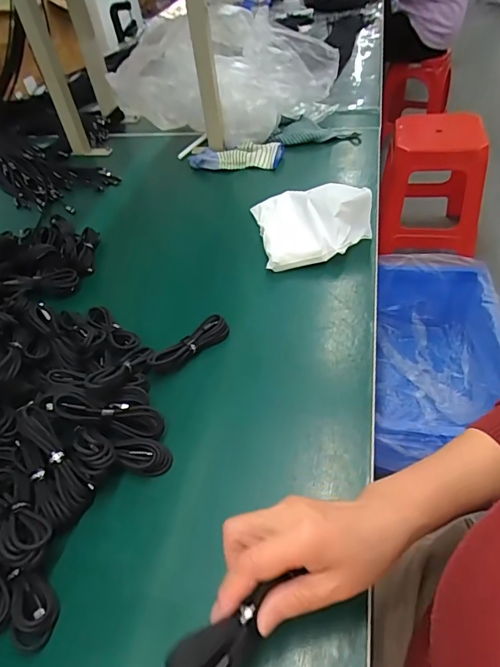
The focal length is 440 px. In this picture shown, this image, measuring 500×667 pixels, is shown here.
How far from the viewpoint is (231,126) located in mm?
878

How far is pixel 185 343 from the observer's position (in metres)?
0.534

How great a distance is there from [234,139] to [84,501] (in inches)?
29.42

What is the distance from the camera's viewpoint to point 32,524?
38.5 cm

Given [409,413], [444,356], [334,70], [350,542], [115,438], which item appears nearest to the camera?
[350,542]

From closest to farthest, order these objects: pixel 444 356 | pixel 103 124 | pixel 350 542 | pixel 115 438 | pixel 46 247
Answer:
pixel 350 542, pixel 115 438, pixel 46 247, pixel 103 124, pixel 444 356

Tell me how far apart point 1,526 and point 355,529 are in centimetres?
30.3

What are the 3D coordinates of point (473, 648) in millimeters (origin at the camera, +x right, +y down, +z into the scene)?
(108, 153, 215)

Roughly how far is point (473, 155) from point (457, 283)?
0.549 m

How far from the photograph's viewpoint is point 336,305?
585mm

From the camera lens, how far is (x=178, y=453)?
46.5cm

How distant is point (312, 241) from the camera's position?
2.043 feet

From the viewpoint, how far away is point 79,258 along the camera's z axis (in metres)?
0.662

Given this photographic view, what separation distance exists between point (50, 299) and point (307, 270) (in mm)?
376

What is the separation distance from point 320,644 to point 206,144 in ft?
2.896

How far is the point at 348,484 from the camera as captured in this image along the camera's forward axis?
413 mm

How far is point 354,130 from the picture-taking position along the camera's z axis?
3.147 feet

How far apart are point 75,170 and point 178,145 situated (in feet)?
0.775

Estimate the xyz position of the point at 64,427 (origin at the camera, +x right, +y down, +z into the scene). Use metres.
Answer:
(-0.205, 0.103, 0.480)

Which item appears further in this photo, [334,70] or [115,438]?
[334,70]

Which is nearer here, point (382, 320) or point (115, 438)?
point (115, 438)

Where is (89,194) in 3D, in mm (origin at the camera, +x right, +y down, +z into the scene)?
(-321, -279, 864)

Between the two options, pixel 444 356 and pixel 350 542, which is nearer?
pixel 350 542
